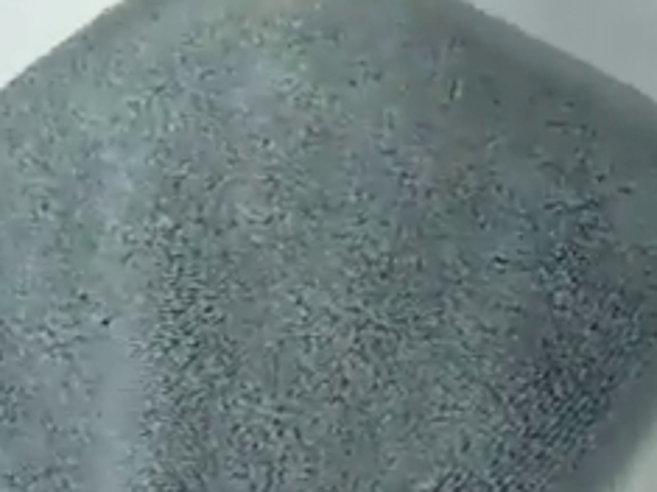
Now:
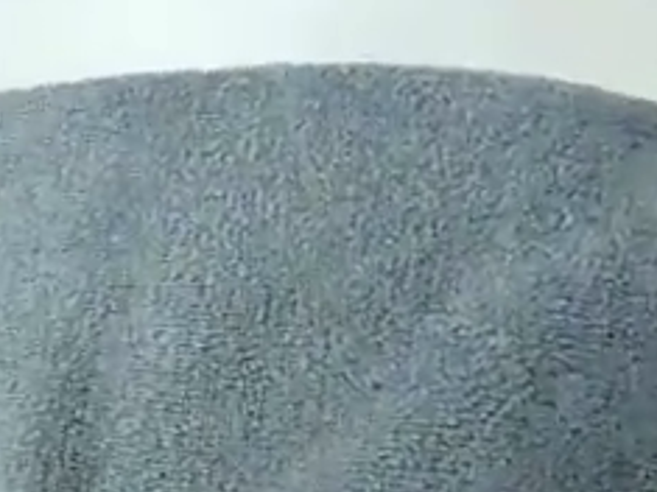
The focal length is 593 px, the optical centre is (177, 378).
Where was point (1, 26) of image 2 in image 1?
out of view
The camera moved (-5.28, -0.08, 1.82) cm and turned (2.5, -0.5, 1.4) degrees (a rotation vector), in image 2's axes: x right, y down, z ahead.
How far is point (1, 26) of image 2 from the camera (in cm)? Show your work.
In image 1: out of view, so can't triangulate
Estimated depth ~ 20.0 cm
